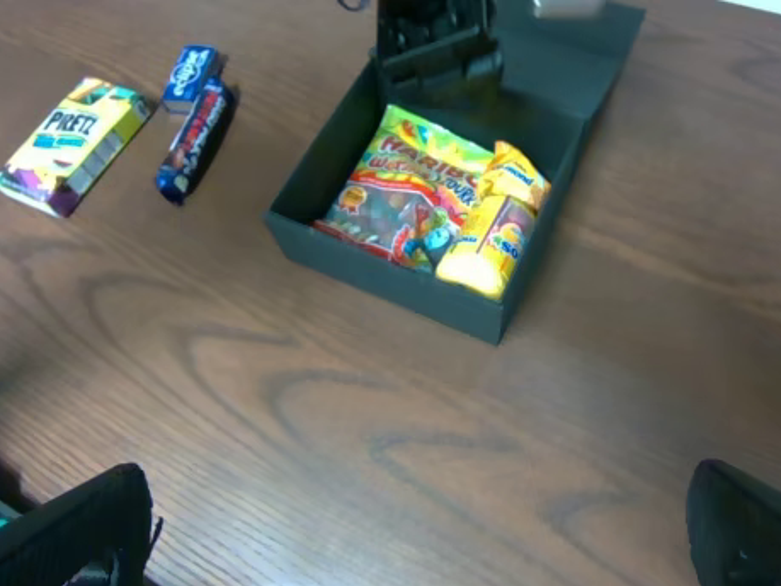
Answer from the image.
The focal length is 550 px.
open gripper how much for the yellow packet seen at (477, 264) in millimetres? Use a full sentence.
From the image, the width of the yellow packet seen at (477, 264) is estimated at 46 mm.
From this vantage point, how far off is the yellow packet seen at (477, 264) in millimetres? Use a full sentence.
The camera sees the yellow packet seen at (477, 264) at a depth of 411 mm.
